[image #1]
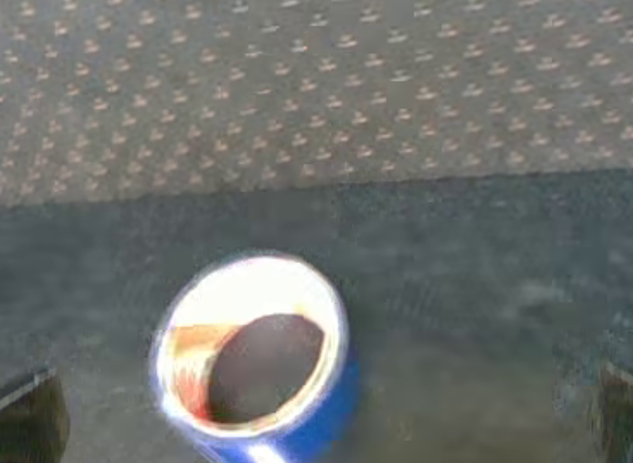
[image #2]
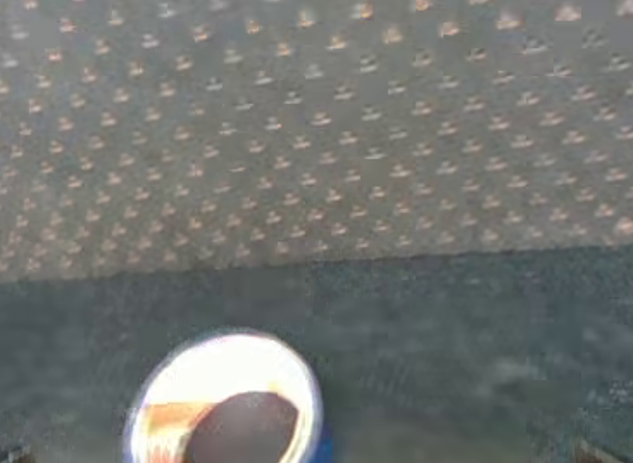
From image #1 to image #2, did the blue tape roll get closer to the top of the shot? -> no
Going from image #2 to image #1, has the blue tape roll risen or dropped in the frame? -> risen
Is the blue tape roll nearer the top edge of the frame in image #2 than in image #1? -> no
